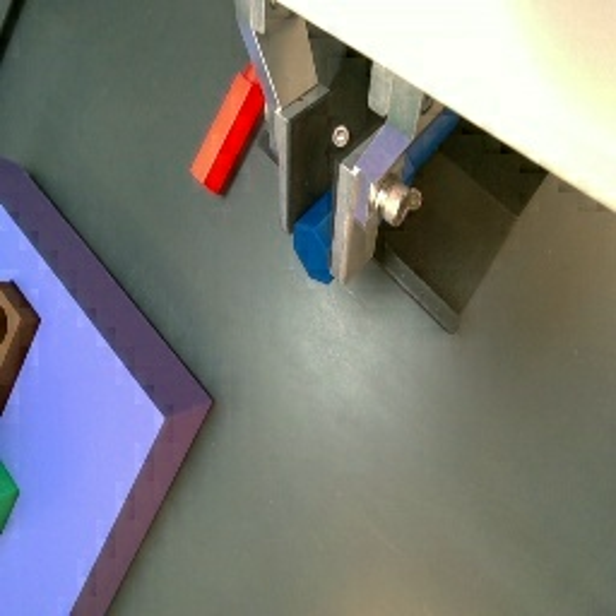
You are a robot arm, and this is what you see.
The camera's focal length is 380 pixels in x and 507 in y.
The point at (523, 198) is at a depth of 19 centimetres.
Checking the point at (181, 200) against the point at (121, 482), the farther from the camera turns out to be the point at (181, 200).
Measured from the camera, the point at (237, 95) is 23 centimetres away.
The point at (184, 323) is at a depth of 26 centimetres.
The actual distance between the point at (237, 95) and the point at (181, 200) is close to 7 centimetres.
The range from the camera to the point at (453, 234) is 20 centimetres.
